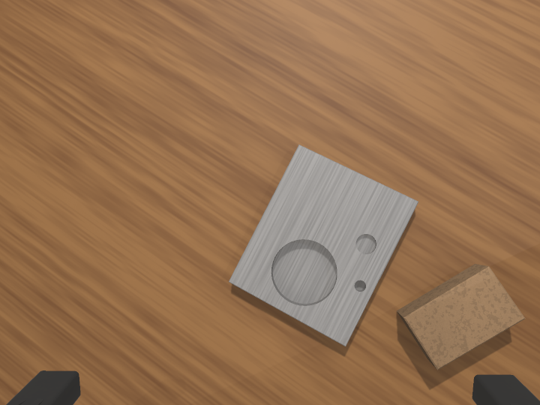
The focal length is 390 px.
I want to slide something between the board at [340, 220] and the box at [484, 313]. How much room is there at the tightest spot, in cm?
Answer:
About 2.0 centimeters.
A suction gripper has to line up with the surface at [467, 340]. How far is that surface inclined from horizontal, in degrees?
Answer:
About 0°.
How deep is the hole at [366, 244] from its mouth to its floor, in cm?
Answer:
About 0.3 centimeters.
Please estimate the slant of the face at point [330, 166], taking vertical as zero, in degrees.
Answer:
About 90°.
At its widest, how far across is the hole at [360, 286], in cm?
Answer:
About 0.7 centimeters.
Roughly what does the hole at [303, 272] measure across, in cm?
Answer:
About 4.2 centimeters.
